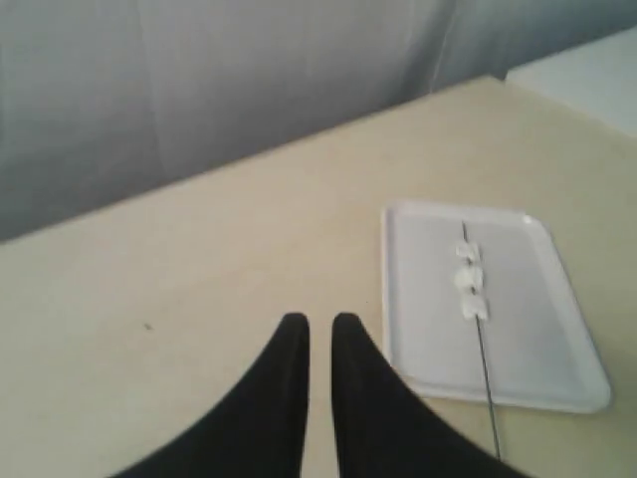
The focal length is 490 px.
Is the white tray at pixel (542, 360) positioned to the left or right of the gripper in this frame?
Right, that's it.
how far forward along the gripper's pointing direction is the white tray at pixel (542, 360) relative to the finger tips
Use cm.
That'd be 27.2 cm.
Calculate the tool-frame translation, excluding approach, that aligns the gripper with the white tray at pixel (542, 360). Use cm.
Shift 20.2 cm right and 20.7 cm down.
